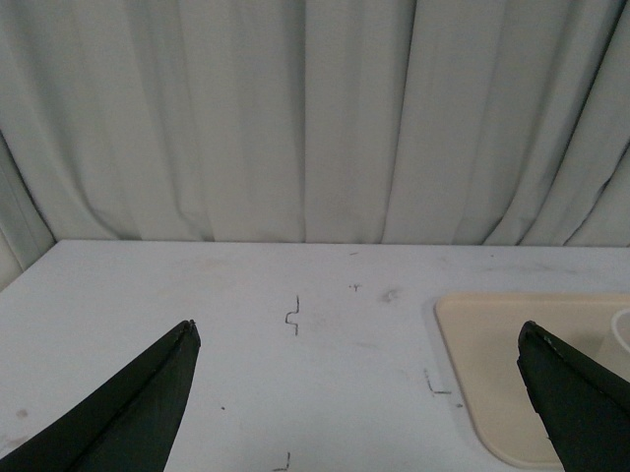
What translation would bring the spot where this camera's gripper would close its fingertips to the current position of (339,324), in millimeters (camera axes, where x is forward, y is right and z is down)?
(367, 20, 78)

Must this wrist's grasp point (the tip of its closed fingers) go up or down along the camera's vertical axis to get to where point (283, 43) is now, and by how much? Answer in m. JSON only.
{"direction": "up", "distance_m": 0.246}

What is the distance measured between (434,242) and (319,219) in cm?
18.7

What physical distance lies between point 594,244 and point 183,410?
2.319ft

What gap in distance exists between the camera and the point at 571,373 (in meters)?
0.08

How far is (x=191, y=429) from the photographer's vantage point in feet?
1.15

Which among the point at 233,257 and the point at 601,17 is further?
the point at 233,257

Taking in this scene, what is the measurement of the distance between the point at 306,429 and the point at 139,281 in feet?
1.07

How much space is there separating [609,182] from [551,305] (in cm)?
20.3

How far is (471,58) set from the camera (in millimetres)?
447

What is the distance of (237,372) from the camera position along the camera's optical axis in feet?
1.34

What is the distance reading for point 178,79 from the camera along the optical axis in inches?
18.54

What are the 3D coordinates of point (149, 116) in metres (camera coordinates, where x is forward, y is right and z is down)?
(0.489, -0.207, -0.157)

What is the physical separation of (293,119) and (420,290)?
0.28 metres

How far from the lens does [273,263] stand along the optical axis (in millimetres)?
584

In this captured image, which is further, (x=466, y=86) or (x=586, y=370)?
(x=466, y=86)

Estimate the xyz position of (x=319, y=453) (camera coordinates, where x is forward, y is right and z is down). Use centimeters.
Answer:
(33.1, 0.4, 18.0)

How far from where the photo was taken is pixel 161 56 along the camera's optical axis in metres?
0.46

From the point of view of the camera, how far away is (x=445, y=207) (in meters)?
0.58

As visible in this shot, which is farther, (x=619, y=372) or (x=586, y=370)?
(x=619, y=372)

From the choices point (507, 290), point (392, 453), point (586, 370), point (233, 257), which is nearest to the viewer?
point (586, 370)

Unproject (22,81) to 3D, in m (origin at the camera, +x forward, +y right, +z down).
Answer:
(0.464, -0.349, -0.191)

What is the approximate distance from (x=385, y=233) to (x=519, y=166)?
0.680 ft

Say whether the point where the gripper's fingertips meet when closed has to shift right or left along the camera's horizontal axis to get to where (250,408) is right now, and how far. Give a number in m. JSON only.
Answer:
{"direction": "left", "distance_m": 0.070}

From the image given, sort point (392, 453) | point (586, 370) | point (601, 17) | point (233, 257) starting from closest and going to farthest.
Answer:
point (586, 370), point (392, 453), point (601, 17), point (233, 257)

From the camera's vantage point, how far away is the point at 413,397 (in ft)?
1.24

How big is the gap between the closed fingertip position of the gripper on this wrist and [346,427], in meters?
0.29
